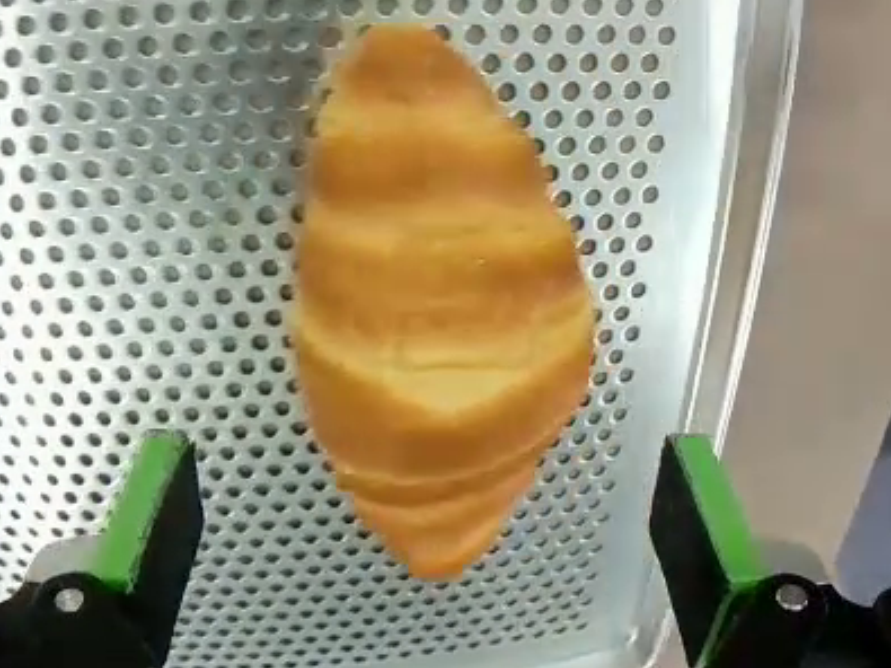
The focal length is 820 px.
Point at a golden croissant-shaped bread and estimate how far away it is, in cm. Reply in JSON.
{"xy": [443, 303], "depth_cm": 15.7}
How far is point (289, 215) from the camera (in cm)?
19.2
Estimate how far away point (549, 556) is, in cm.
25.3
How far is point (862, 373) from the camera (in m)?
0.246
